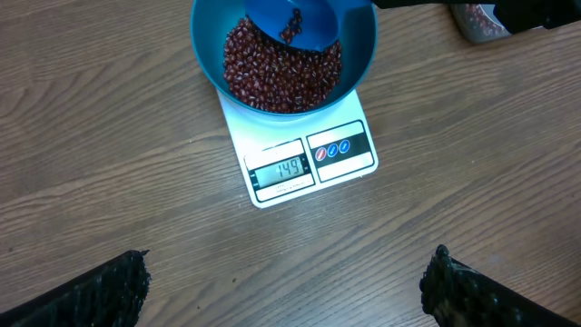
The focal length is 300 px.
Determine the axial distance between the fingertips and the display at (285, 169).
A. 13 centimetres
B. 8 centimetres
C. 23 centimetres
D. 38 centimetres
C. 23 centimetres
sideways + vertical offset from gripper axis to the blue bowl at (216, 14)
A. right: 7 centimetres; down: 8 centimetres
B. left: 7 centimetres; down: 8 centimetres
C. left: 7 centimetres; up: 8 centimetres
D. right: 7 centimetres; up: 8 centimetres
C. left: 7 centimetres; up: 8 centimetres
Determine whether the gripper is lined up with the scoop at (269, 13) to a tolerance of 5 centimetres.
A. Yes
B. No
B. No
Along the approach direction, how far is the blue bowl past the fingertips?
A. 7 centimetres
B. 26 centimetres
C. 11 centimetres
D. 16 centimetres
B. 26 centimetres
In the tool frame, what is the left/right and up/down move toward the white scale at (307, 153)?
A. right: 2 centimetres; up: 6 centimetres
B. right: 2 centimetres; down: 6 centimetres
B. right: 2 centimetres; down: 6 centimetres
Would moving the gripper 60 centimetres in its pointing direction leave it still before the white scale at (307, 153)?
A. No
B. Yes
A. No
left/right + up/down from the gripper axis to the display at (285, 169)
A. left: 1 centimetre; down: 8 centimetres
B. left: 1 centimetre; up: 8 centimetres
A. left: 1 centimetre; down: 8 centimetres
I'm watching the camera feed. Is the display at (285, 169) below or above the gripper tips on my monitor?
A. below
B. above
B. above
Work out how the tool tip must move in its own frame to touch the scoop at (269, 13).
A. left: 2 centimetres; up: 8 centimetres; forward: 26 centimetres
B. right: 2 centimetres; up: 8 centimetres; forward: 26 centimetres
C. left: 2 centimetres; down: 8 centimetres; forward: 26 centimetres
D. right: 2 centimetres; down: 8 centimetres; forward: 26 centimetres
A. left: 2 centimetres; up: 8 centimetres; forward: 26 centimetres
